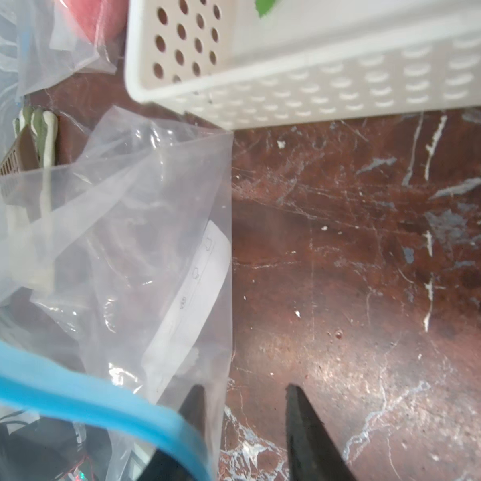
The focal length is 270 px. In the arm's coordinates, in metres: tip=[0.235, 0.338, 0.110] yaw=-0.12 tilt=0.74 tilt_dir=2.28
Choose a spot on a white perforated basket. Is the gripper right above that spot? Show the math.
White perforated basket: pixel (326, 61)
Spot straight below the gripper: (330, 326)
Gap right in the image ~ 0.023 m
Gap up in the image ~ 0.114 m
Image right, in the arm's axes = (cos(yaw), sin(yaw)) = (cos(-0.12), sin(-0.12)) = (0.993, -0.120)
Image up, in the arm's axes = (-sin(yaw), cos(yaw)) = (0.120, 0.993)
Move = gap right * image right + gap up * image up = 0.023 * (0.993, -0.120) + 0.114 * (0.120, 0.993) = (0.037, 0.110) m
Goal = tip + move = (0.235, 0.338) + (0.037, 0.110) = (0.272, 0.448) m
Distance to move = sqrt(0.037**2 + 0.110**2) = 0.116 m
Lined up (within 0.02 m)? 0.116 >= 0.02, so no
